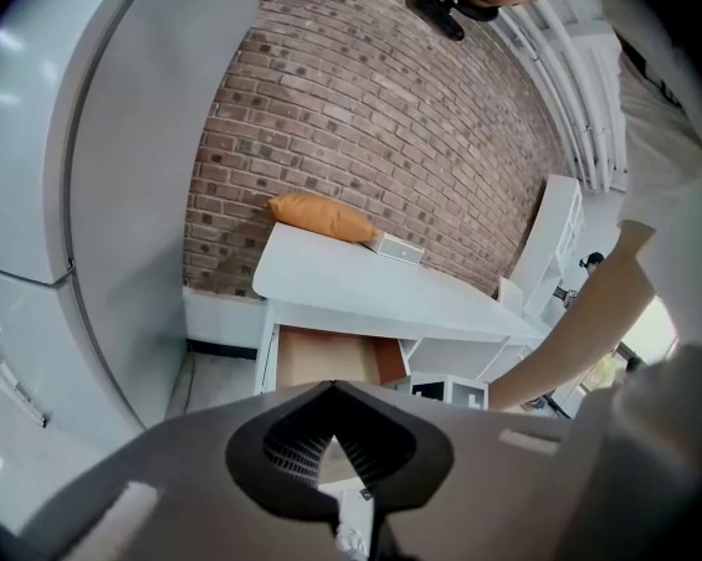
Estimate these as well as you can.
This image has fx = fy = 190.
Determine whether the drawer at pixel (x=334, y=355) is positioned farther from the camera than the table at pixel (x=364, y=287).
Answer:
Yes.
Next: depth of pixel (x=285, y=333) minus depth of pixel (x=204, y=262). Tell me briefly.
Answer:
Around -24.5 cm, I think.
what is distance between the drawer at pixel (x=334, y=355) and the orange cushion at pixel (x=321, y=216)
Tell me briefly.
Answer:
They're about 42.4 cm apart.
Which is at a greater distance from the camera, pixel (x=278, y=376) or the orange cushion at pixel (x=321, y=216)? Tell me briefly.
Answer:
The farther one is the orange cushion at pixel (x=321, y=216).
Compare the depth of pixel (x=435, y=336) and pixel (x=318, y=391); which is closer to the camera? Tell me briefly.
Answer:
The nearer one is pixel (x=318, y=391).
